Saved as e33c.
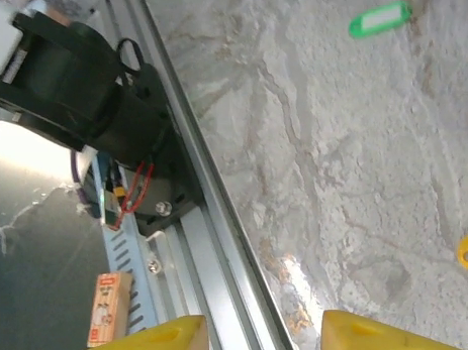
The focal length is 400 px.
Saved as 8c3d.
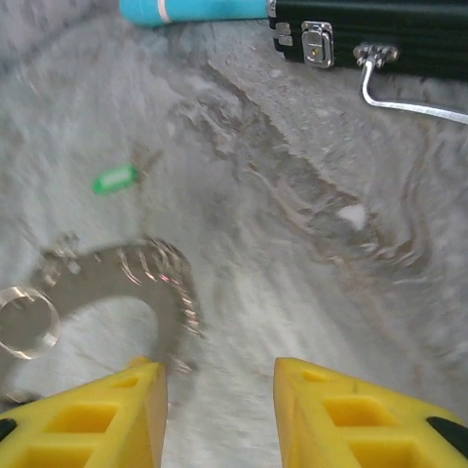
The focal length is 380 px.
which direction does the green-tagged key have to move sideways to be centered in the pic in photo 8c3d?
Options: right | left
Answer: right
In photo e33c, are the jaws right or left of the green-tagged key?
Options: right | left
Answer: left
